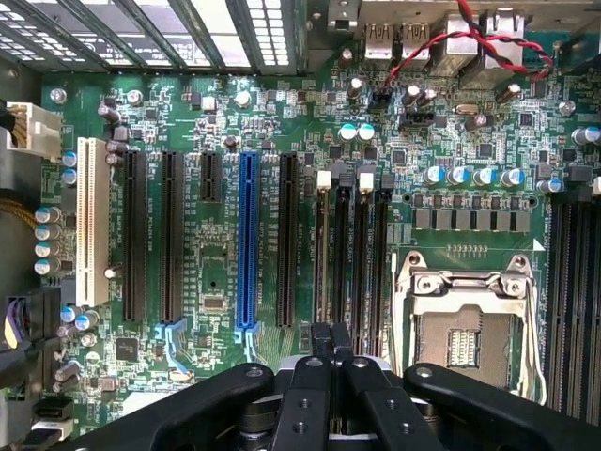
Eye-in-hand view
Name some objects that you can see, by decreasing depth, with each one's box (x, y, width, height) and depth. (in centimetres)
1. green motherboard: [41, 58, 560, 376], 18.7 cm
2. white power connector: [7, 102, 55, 61], 18.0 cm

